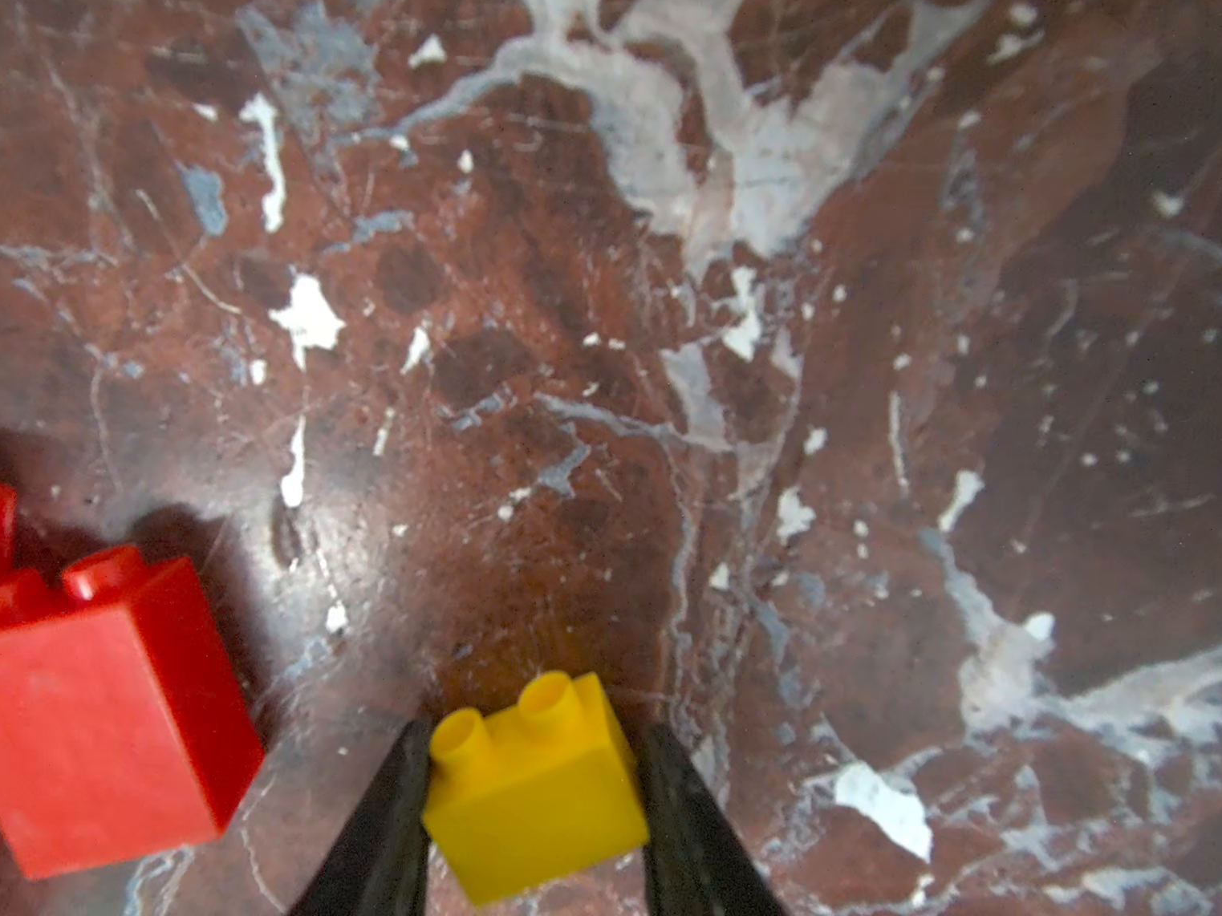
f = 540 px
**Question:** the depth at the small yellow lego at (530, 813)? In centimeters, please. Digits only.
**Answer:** 8.0

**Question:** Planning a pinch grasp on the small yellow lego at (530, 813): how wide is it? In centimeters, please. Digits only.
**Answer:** 3.1

